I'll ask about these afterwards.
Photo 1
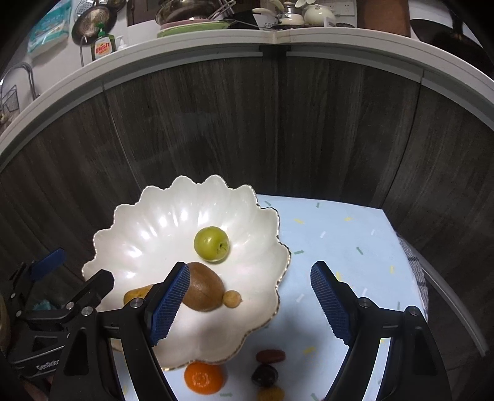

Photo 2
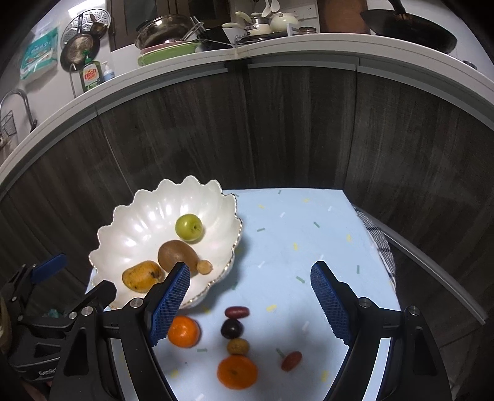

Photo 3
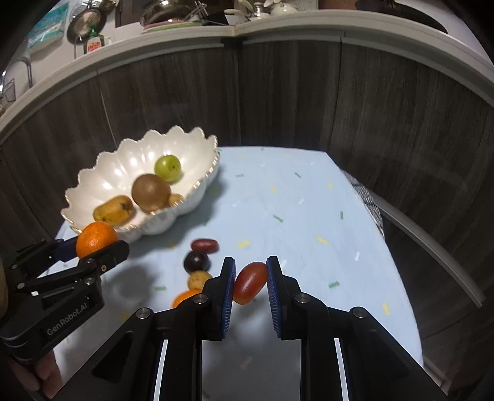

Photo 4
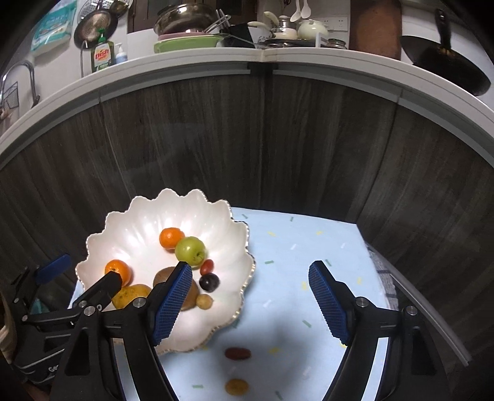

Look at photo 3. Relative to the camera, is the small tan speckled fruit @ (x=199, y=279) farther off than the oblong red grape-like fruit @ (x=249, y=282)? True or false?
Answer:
true
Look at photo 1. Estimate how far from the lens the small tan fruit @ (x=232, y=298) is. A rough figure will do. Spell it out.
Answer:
twenty centimetres
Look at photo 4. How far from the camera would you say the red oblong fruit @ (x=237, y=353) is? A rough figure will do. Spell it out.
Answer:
eighteen centimetres
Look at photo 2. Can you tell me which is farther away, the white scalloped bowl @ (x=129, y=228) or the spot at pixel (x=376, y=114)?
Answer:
the white scalloped bowl @ (x=129, y=228)
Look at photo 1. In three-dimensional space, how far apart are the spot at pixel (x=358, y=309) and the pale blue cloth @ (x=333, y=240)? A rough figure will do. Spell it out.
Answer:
twenty-three centimetres
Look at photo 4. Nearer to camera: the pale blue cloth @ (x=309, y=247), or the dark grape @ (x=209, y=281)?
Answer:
the dark grape
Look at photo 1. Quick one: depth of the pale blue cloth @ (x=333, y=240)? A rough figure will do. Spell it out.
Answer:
twenty-eight centimetres
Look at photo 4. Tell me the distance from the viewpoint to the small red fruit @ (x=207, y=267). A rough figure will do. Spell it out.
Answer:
twenty-seven centimetres
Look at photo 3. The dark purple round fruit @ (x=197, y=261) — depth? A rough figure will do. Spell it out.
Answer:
nineteen centimetres
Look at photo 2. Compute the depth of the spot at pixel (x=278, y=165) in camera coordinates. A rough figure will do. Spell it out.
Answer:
sixty-one centimetres
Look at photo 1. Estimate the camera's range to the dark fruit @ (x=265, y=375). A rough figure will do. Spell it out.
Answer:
thirteen centimetres
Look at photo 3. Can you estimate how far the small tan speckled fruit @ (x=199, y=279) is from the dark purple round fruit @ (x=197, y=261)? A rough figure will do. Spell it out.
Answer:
two centimetres
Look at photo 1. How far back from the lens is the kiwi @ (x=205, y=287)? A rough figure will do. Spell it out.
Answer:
nineteen centimetres
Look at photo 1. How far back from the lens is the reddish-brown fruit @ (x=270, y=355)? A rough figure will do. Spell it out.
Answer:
sixteen centimetres
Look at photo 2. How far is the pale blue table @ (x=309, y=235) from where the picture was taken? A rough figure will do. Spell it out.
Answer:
thirty-one centimetres
